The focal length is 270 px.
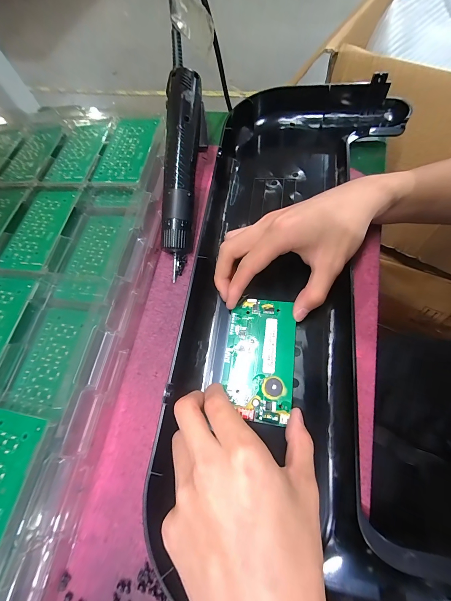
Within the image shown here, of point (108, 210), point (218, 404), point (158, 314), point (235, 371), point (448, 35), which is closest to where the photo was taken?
point (218, 404)

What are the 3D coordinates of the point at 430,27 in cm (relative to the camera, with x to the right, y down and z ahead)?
(34.4, -45.9, 45.6)

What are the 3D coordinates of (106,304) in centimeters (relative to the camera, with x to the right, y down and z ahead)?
(-11.6, 0.4, 26.4)

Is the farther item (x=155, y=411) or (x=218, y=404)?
(x=155, y=411)

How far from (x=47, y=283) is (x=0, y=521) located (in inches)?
7.39

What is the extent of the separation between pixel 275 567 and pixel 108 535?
0.151m

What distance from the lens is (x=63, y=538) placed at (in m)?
0.210

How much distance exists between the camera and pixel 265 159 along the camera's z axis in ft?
1.133

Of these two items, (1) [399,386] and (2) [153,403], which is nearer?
(2) [153,403]

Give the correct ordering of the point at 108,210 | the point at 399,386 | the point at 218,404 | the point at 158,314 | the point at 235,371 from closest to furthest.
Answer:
the point at 218,404
the point at 235,371
the point at 158,314
the point at 108,210
the point at 399,386

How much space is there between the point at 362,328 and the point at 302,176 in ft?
0.629

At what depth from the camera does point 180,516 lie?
0.151 metres

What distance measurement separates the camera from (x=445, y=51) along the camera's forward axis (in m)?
0.442

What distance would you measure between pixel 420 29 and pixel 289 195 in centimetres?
42.9

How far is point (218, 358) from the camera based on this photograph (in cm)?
25.1

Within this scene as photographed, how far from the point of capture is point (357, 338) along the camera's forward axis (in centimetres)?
24.3

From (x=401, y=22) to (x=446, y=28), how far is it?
0.276 ft

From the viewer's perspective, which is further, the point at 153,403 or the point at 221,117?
the point at 221,117

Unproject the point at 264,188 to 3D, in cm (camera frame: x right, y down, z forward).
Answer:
(4.7, -13.4, 32.4)

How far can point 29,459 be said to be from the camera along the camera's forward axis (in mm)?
201

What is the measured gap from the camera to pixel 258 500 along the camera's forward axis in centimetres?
14.0

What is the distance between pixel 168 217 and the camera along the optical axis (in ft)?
0.932

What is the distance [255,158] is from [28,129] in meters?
0.325
